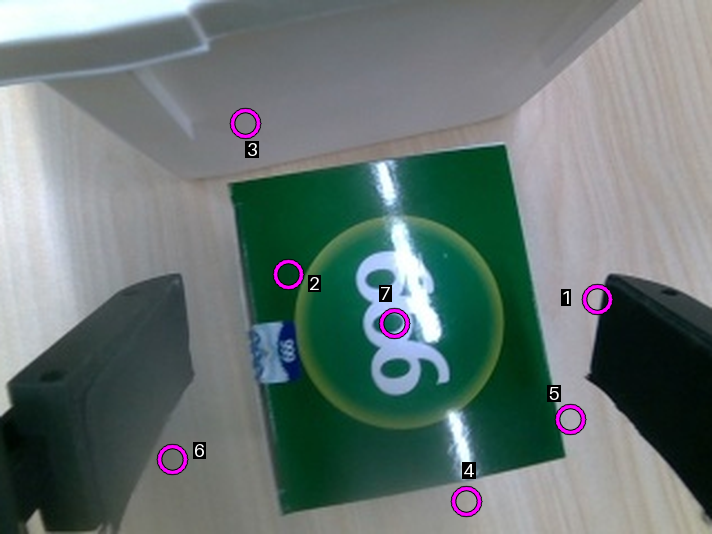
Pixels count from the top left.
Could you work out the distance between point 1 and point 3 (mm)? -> 157 mm
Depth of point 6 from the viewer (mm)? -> 193 mm
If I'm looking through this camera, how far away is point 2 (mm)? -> 125 mm
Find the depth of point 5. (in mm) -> 198 mm
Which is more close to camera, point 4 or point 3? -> point 3
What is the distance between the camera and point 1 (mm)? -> 203 mm
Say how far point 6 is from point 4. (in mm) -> 119 mm
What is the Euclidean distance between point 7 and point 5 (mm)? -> 118 mm
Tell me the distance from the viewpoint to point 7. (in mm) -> 124 mm
